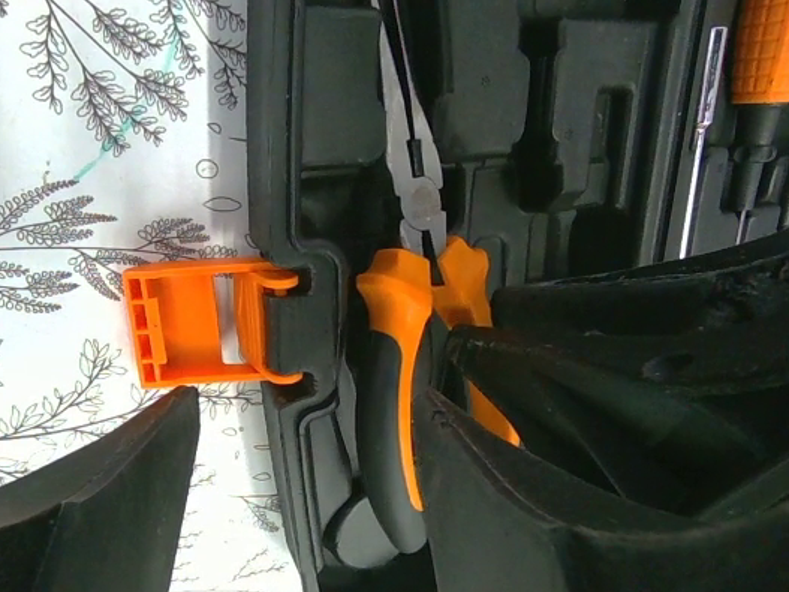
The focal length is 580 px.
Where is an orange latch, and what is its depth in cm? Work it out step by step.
Location: (180, 321)
Edge pixels: (210, 260), (213, 383)
Size in the image = √((213 - 210)² + (383 - 260)²) = 123 px
Actual size ≈ 3.7 cm
Depth = focal length · actual size / size in the image = 580 · 3.7 / 123 = 17.4 cm
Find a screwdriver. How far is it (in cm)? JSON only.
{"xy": [764, 36], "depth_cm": 21.3}
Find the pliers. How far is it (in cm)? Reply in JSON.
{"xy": [397, 297], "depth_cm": 16.5}
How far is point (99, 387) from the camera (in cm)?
17.5
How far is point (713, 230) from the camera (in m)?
0.239
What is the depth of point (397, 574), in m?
0.226
